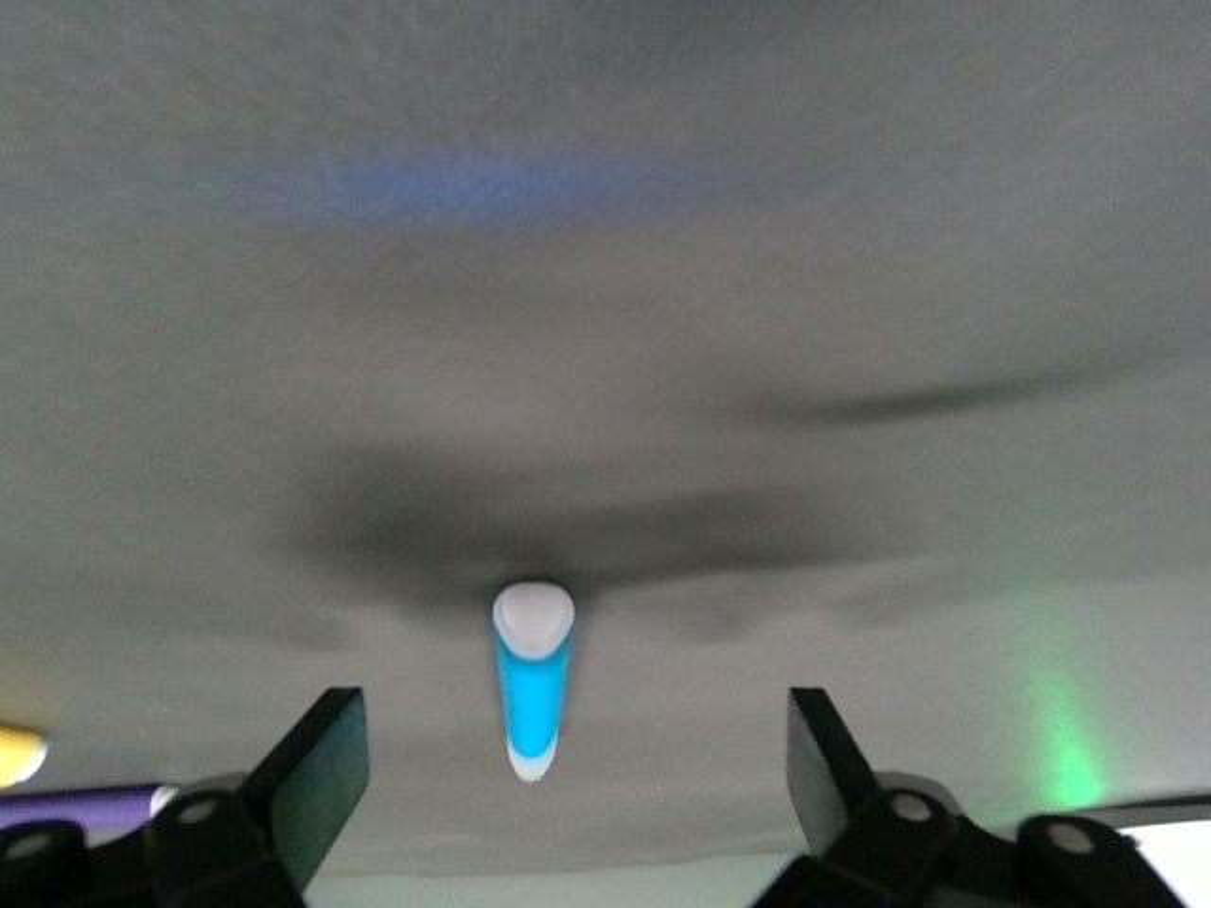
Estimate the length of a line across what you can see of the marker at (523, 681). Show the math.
Physical size ≈ 1.4 cm
Edge pixels: (500, 681), (566, 681)
Size in pixels = 566 - 500 = 66 px
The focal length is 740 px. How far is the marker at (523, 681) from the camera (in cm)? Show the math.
Depth = focal length × physical size / size in pixels = 740 × 1.4 / 66 = 15.7 cm
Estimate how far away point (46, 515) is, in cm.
11.4
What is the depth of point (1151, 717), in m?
0.254
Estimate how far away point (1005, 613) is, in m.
0.163
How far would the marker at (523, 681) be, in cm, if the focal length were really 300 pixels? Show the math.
Depth = focal length × physical size / size in pixels = 300 × 1.4 / 66 = 6.4 cm
